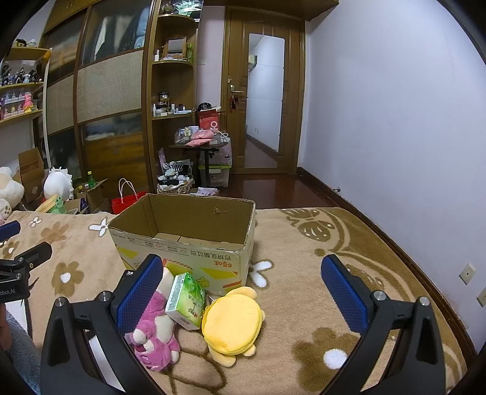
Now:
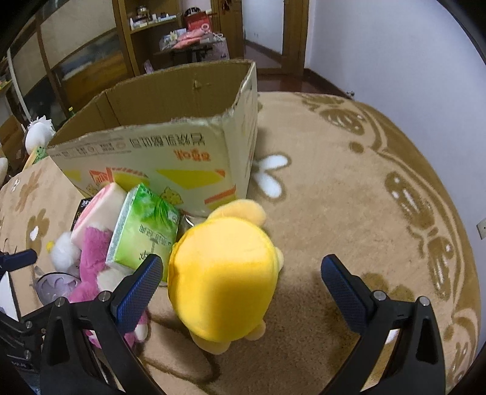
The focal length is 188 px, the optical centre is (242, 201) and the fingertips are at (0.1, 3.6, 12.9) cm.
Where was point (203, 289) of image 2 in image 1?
[224, 326]
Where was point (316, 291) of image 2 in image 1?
[285, 336]
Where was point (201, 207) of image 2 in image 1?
[219, 289]
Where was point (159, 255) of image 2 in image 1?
[196, 311]
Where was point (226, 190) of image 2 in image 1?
[236, 282]
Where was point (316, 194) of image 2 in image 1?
[288, 285]
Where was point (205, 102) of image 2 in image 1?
[221, 223]
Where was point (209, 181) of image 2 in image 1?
[228, 276]
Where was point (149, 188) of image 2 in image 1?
[192, 275]
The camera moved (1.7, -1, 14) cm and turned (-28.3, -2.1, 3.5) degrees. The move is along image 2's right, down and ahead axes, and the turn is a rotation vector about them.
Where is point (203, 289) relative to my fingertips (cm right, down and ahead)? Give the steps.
In image 1: (224, 326)
Lens distortion: too large to triangulate
Depth ≈ 10.5 cm
Right of the camera ≈ -2.4 cm
Down from the camera ≈ 5.4 cm
From the fingertips = (right, down, depth) - fingertips = (-2.4, 5.4, 10.5) - (0.1, 3.6, 12.9) = (-2.5, 1.8, -2.4) cm
If I closed now, would that point be between the fingertips? maybe
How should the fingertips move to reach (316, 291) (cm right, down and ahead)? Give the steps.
In image 1: (285, 336)
Lens distortion: too large to triangulate
Depth ≈ 13.9 cm
Right of the camera ≈ 6.3 cm
Down from the camera ≈ 7.7 cm
From the fingertips = (right, down, depth) - fingertips = (6.3, 7.7, 13.9) - (0.1, 3.6, 12.9) = (6.2, 4.1, 1.0) cm
If I closed now, would that point be between the fingertips? no
